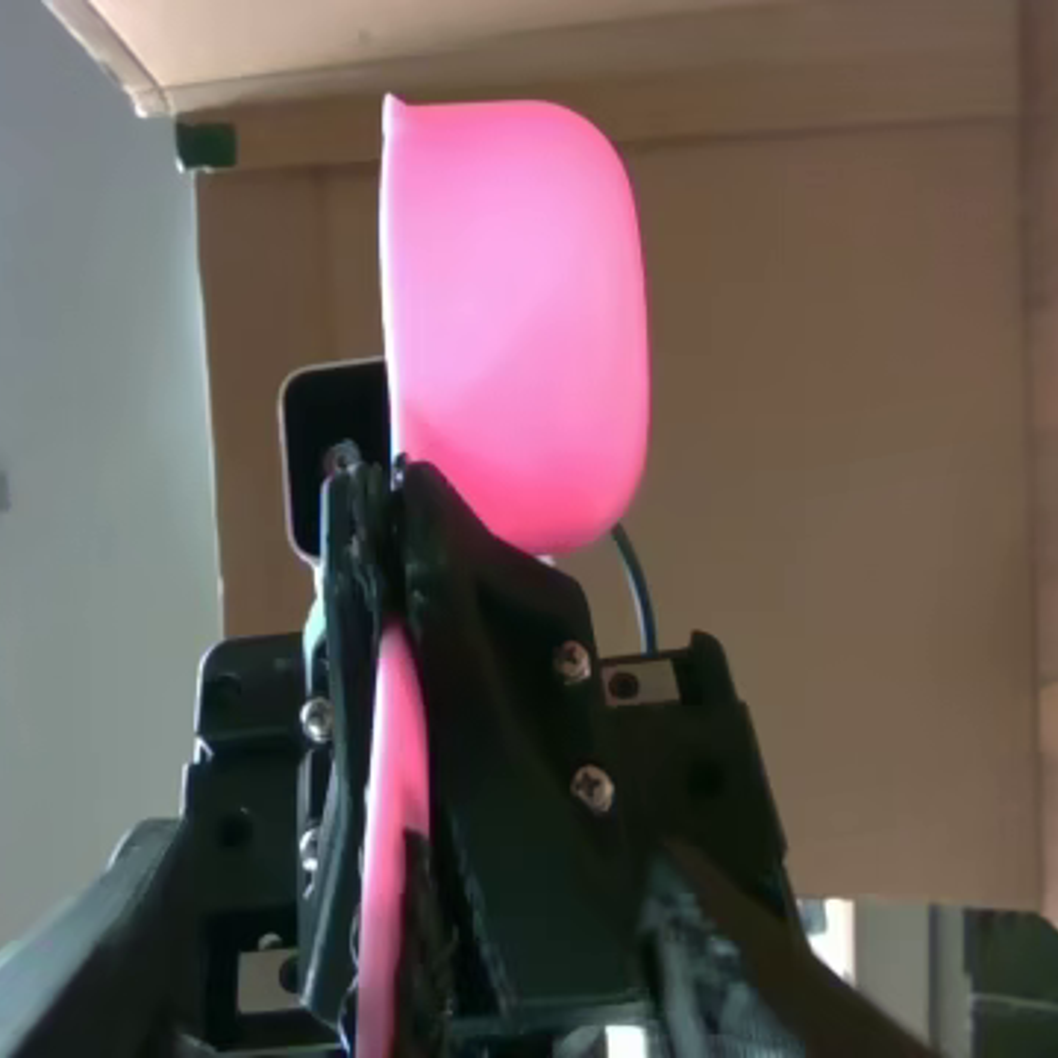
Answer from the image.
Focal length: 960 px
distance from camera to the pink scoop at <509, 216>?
Depth: 12.7 centimeters.

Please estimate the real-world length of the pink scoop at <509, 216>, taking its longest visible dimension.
Roughly 6.3 centimeters at its longest.

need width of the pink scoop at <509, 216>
Something like 3.5 centimeters.

